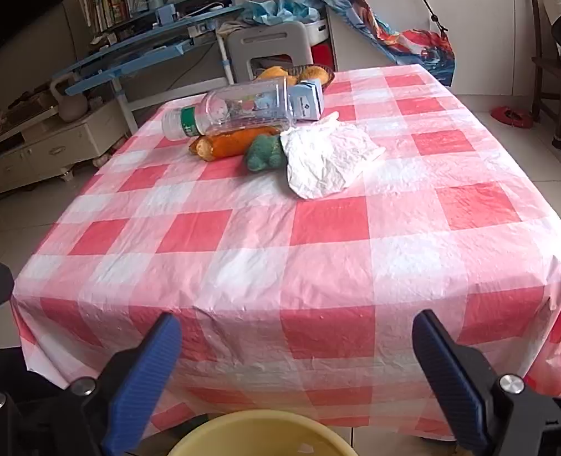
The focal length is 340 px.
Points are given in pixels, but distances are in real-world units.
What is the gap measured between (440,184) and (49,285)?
1.158 feet

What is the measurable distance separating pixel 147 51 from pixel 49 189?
1.123 m

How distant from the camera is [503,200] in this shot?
8.56 inches

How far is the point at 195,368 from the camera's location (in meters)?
0.248

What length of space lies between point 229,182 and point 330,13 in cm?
111.1

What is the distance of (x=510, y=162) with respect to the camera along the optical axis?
9.89 inches

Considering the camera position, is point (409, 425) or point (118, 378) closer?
point (118, 378)

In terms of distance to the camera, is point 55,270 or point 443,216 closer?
point 443,216

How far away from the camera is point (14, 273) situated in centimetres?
108.2

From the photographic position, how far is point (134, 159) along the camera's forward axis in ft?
1.437

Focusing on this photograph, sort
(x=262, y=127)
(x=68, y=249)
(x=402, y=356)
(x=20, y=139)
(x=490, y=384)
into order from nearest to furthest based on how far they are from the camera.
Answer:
1. (x=490, y=384)
2. (x=402, y=356)
3. (x=68, y=249)
4. (x=262, y=127)
5. (x=20, y=139)

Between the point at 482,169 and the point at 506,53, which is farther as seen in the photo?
the point at 506,53

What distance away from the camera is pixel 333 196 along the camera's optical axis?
0.902 ft

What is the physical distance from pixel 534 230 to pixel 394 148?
0.537ft

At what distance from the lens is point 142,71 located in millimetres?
1542

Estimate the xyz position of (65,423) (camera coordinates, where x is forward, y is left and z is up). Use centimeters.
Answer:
(5.8, 5.0, -4.5)

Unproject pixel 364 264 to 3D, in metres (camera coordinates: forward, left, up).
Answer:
(0.208, -0.052, -0.023)

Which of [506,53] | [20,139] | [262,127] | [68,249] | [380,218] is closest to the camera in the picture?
[380,218]

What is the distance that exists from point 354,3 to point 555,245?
1195 mm

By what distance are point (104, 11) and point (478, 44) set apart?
165.7cm

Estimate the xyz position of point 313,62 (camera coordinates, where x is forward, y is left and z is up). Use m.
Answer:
(1.228, -0.124, 0.650)

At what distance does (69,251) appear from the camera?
29.5 cm

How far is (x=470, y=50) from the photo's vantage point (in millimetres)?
1091
